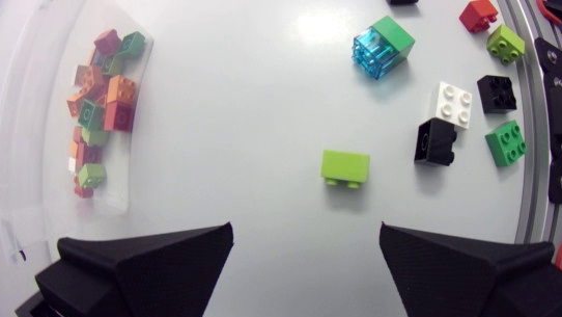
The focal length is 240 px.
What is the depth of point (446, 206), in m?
0.17
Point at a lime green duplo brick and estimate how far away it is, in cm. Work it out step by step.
Position in the image: (343, 164)
Edges: (322, 166), (367, 172)
Span in the image = sqrt((367 - 322)^2 + (172 - 166)^2) = 45 px
Real span: about 3.1 cm
Depth = focal length * real span / span in the image = 240 * 3.1 / 45 = 16.5 cm
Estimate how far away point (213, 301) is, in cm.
20.5
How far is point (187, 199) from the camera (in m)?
0.21
